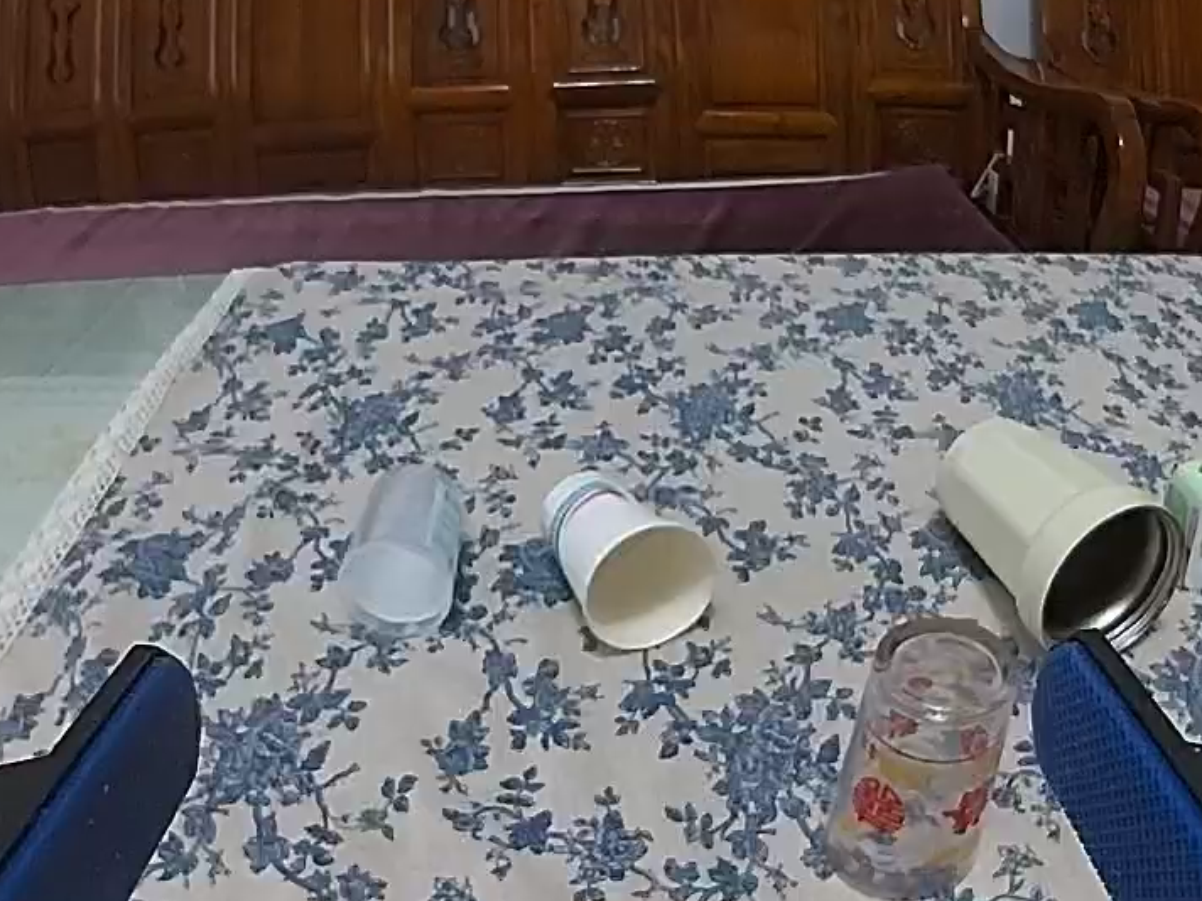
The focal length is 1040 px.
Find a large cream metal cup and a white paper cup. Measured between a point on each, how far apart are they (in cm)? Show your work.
Large cream metal cup: at (1094, 582), depth ≈ 50.0 cm
White paper cup: at (635, 567), depth ≈ 49.4 cm
Gap in the image plane ≈ 24.4 cm
Depth gap = 50.0 - 49.4 = 0.6 cm
Straight-line distance = sqrt(gap in the image plane^2 + depth gap^2) = sqrt(24.4^2 + 0.6^2) = 24.4 cm
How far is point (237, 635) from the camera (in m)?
0.505
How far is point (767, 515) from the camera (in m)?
0.607
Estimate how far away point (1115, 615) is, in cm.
49.0
